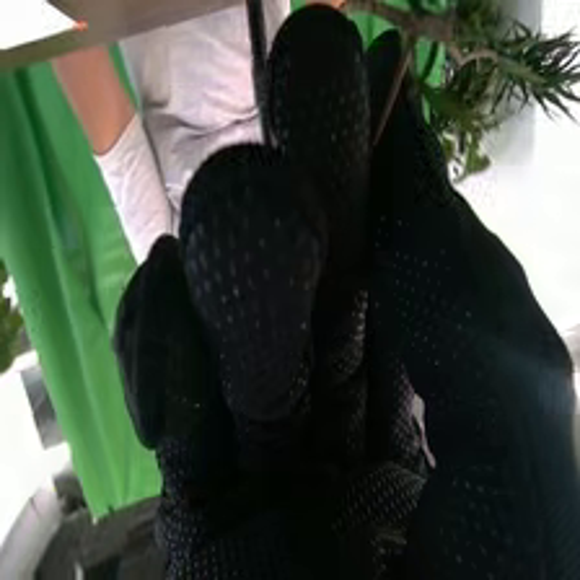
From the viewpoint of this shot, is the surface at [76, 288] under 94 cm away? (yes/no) no
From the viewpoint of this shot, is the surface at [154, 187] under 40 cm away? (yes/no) no
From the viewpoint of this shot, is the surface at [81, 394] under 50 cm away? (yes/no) no
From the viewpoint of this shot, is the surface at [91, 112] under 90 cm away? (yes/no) yes
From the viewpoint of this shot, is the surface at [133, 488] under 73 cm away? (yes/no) no
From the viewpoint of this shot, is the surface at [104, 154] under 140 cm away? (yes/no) yes
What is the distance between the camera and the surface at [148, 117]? 65.4 cm
